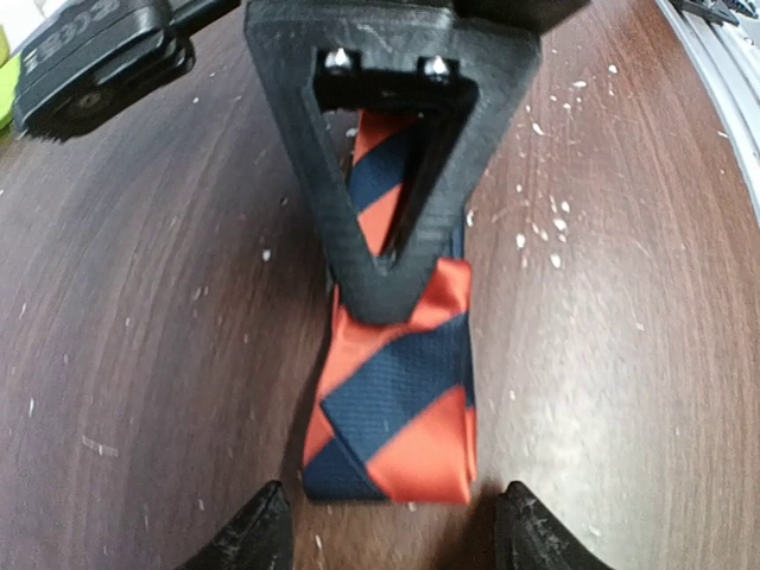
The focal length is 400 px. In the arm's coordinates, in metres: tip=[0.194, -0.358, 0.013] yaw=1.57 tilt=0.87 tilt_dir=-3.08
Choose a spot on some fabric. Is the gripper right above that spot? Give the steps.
Fabric: at (392, 426)
Going straight down, the gripper lands at: (394, 504)
Offset right in the picture ~ 0.001 m
Offset up in the picture ~ 0.017 m
Picture right, in the arm's axes = (cos(yaw), sin(yaw)) = (cos(1.57), sin(1.57)) = (0.001, 1.000)
Picture up, in the arm's axes = (-sin(yaw), cos(yaw)) = (-1.000, 0.001)
Move = offset right * picture right + offset up * picture up = 0.001 * (0.001, 1.000) + 0.017 * (-1.000, 0.001) = (-0.017, 0.001) m
New position = tip + move = (0.194, -0.358) + (-0.017, 0.001) = (0.177, -0.357) m
Length of the move = sqrt((-0.017)**2 + 0.001**2) = 0.017 m
Lined up (within 0.02 m)? 0.017 < 0.02, so yes
